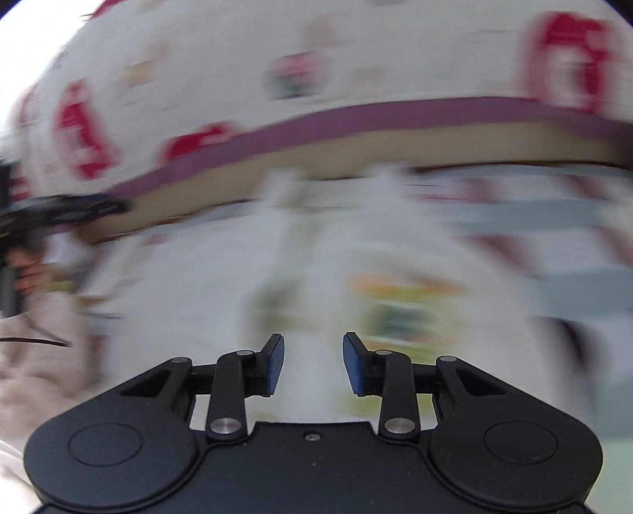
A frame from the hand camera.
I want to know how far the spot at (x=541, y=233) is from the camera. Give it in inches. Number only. 12.1
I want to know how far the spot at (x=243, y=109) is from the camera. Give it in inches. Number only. 15.9
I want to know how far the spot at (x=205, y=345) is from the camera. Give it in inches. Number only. 14.0
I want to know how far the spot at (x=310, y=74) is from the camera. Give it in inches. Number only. 13.8
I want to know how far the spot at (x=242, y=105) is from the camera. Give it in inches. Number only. 15.8
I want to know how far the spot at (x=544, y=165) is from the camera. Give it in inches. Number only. 14.4
